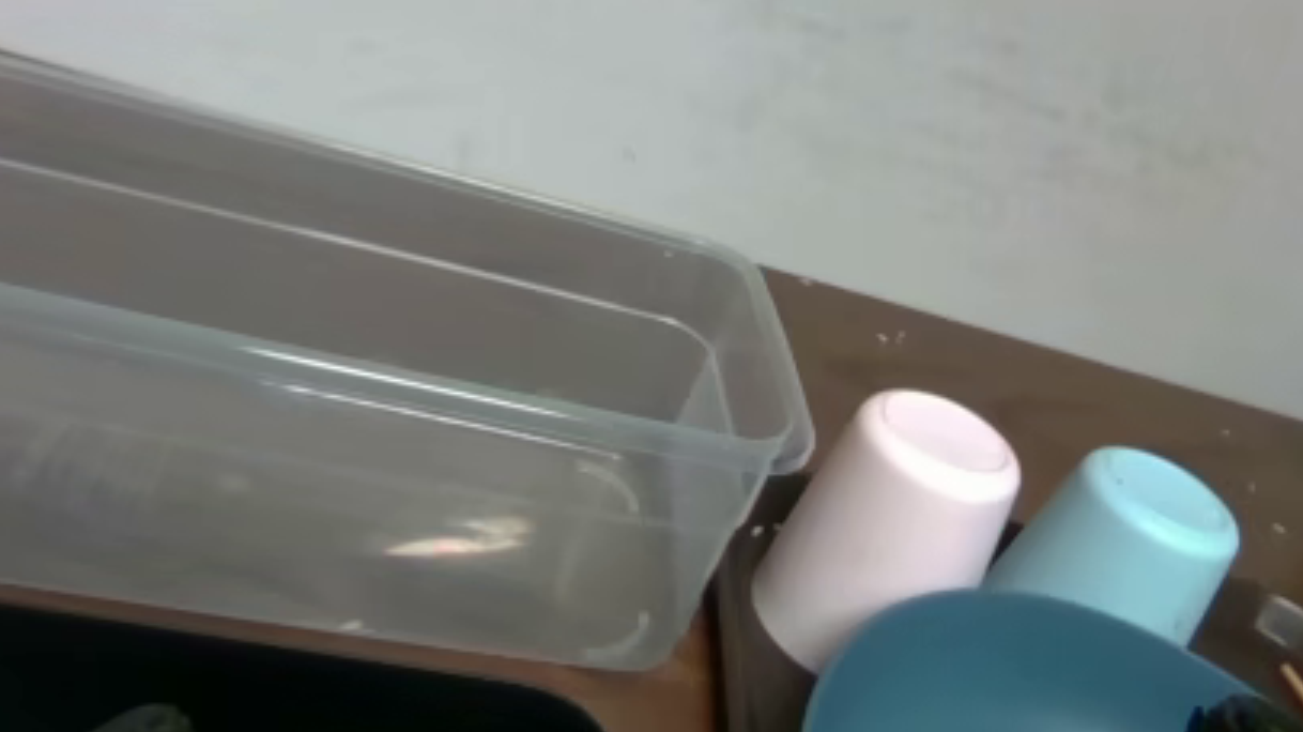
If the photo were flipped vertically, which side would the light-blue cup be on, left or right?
right
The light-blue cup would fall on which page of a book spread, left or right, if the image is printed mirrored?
left
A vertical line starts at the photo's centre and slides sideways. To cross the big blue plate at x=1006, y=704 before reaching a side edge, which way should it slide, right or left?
right
